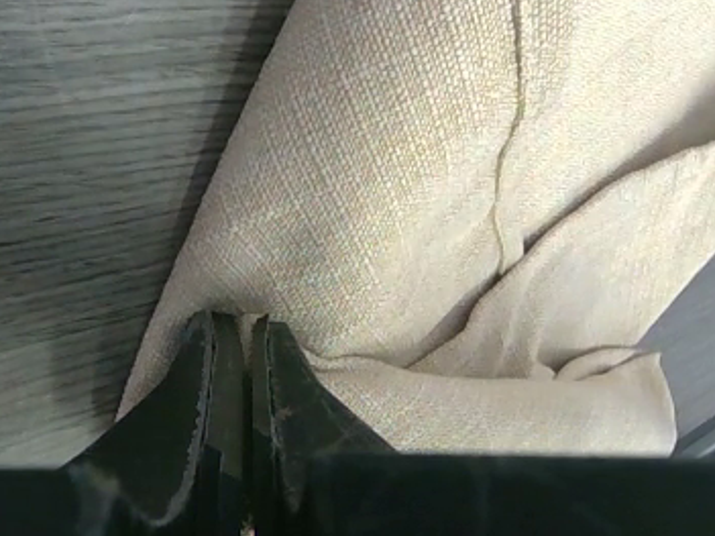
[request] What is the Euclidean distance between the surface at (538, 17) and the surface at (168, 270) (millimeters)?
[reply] 76 mm or so.
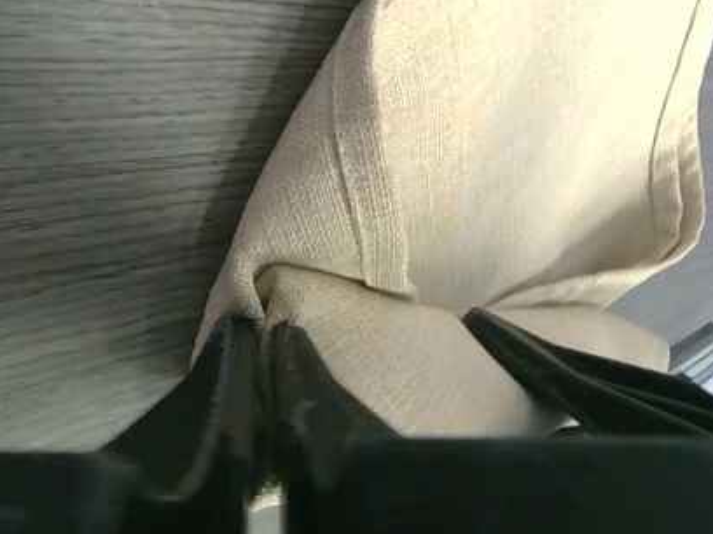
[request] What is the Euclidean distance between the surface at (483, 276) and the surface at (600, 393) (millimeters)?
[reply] 54 mm or so.
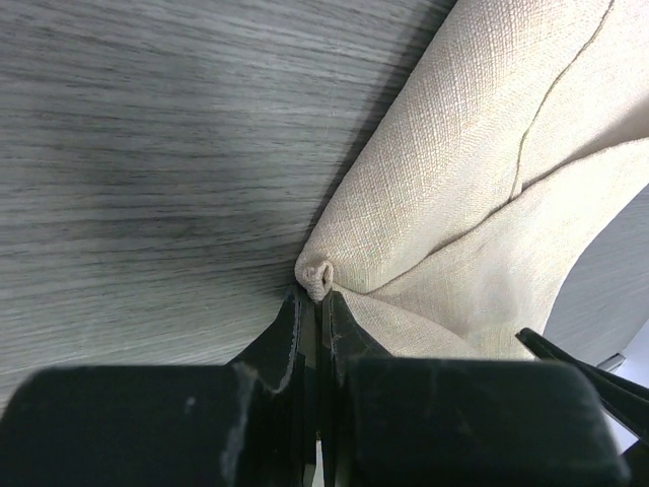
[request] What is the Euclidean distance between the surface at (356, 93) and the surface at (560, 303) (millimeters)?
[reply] 306 mm or so.
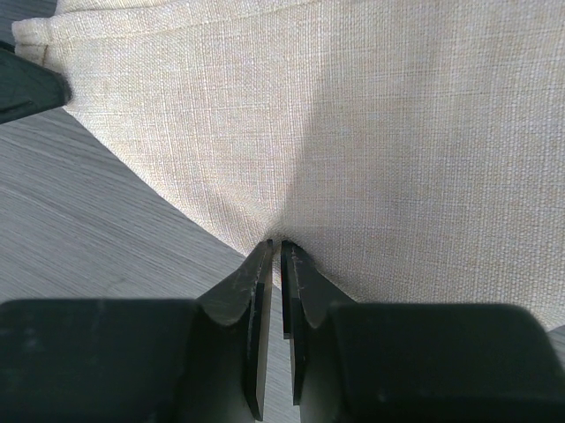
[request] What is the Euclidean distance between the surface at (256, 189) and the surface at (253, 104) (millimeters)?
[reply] 33 mm or so.
